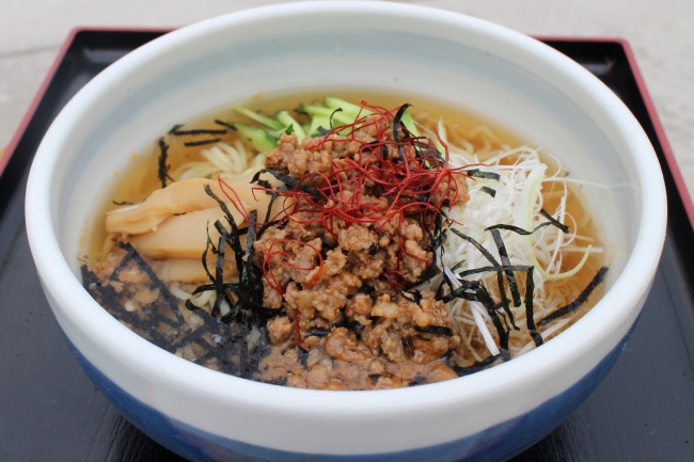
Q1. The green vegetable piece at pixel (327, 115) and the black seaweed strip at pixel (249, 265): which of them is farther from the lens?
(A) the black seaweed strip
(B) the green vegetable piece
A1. (B)

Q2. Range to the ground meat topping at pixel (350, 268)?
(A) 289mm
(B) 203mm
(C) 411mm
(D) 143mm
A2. (A)

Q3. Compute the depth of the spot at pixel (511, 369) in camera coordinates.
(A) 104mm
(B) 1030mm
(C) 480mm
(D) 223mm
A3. (D)

